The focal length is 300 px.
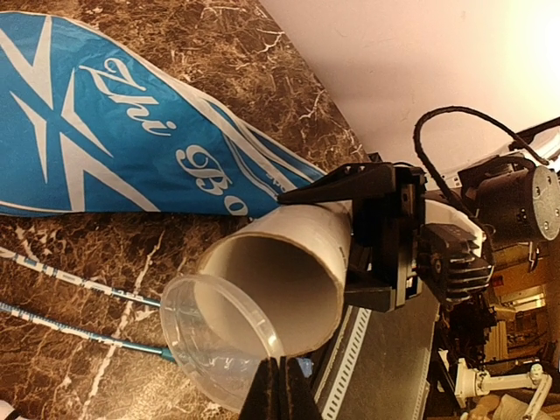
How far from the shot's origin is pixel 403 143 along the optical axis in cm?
76.0

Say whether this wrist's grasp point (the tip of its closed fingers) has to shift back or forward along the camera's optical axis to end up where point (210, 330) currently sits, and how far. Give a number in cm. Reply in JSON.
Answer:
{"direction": "forward", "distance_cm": 4.0}

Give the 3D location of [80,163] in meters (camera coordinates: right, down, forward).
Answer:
(-0.170, -0.043, 0.228)

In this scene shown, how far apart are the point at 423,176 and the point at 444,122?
615 millimetres

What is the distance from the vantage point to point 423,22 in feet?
1.800

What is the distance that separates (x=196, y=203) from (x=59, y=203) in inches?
5.37

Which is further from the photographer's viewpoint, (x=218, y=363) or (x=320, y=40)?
(x=320, y=40)

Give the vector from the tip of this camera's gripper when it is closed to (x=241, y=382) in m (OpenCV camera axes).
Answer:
(-0.016, 0.019, 0.022)

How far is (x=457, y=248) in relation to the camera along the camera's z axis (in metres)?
0.126

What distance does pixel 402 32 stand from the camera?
1.923 ft

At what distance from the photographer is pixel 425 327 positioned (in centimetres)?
72.6

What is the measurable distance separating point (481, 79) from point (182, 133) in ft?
2.290

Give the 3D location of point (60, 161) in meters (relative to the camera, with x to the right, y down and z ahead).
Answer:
(-0.185, -0.044, 0.215)

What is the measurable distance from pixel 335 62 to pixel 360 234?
62.2cm

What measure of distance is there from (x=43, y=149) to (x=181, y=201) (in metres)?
0.145

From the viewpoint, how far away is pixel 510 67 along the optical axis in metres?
0.506

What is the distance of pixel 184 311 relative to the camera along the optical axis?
128 mm

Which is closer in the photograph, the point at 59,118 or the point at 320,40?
the point at 59,118

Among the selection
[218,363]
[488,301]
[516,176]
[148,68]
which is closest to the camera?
[218,363]

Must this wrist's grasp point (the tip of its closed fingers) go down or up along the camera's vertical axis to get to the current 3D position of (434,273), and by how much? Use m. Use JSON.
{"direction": "up", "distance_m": 0.020}

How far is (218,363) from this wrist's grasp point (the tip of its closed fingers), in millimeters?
44

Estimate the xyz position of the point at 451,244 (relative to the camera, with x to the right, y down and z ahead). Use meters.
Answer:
(0.087, 0.016, 0.128)

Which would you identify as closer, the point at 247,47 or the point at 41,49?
the point at 41,49

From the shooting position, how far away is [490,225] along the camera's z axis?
19.0 cm

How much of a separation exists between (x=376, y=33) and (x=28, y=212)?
75.9cm

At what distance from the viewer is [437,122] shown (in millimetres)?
679

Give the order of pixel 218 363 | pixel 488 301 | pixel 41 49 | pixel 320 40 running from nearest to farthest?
pixel 218 363 < pixel 41 49 < pixel 320 40 < pixel 488 301
